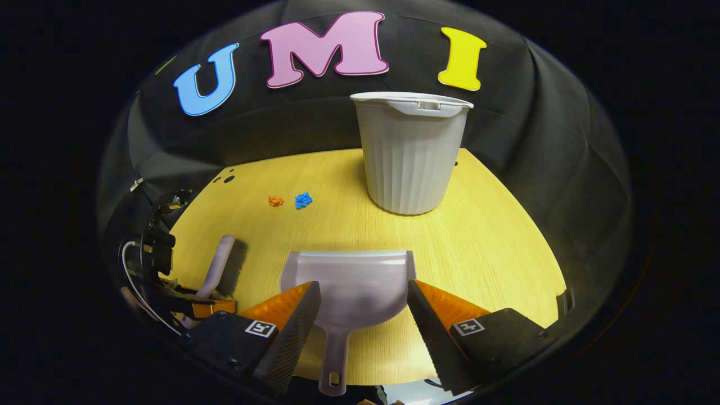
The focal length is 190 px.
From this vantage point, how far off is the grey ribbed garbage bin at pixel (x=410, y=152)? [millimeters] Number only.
248
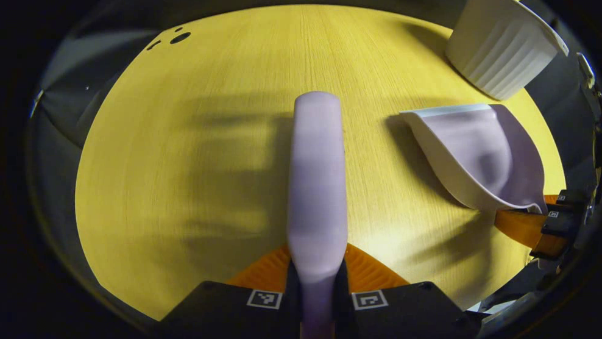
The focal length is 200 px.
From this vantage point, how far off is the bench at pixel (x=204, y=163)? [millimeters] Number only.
186
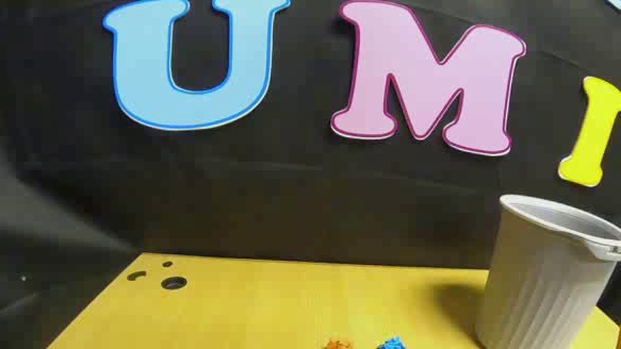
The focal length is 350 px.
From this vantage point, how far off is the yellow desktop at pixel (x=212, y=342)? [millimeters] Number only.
429
